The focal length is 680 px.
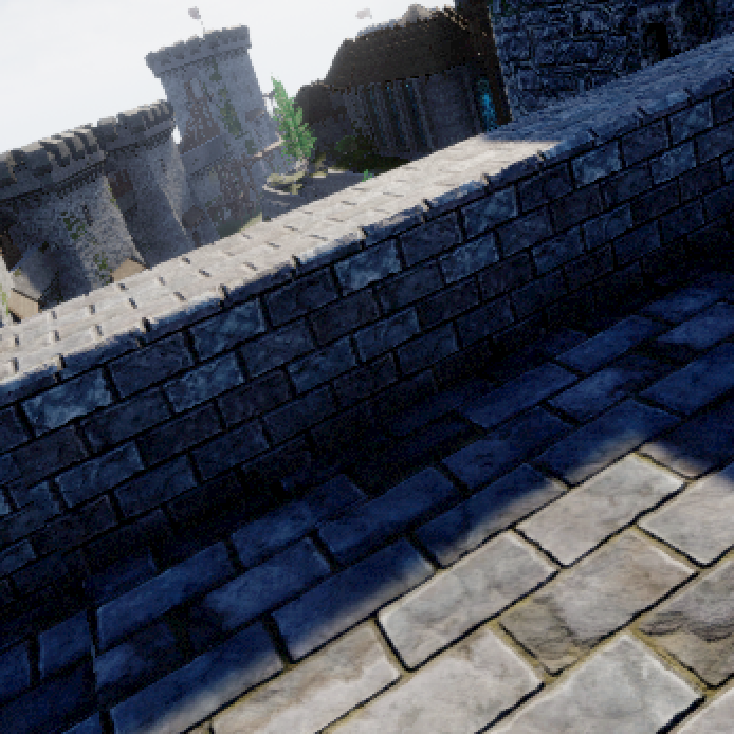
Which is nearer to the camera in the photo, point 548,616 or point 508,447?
point 548,616

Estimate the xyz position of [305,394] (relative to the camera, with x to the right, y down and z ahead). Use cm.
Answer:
(-32, 11, 341)

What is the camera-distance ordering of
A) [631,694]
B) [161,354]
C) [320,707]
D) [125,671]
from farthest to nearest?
1. [161,354]
2. [125,671]
3. [320,707]
4. [631,694]

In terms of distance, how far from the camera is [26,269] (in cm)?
4253

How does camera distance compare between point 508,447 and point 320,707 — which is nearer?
point 320,707

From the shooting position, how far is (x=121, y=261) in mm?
55416

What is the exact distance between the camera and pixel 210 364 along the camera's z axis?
10.3 ft

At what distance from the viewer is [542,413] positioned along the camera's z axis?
3372 mm

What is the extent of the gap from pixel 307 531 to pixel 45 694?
1157 mm

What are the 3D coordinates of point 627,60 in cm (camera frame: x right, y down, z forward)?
(405, -483, 1035)

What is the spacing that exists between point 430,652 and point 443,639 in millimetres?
58

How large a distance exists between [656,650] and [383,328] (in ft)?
5.81

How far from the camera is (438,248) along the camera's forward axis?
3507 mm

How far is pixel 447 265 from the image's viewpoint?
3.56 metres

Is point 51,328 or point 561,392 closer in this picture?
point 51,328

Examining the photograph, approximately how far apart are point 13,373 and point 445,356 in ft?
6.99

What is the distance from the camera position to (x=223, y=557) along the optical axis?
10.1ft

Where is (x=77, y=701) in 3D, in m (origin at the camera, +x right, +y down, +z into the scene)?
(-1.07, 1.19, 2.62)

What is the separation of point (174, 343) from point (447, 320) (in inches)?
57.2

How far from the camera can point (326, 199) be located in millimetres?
4055

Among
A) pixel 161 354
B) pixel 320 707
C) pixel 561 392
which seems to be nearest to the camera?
pixel 320 707

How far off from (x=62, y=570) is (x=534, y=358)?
2566 millimetres

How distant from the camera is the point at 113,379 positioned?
9.65ft
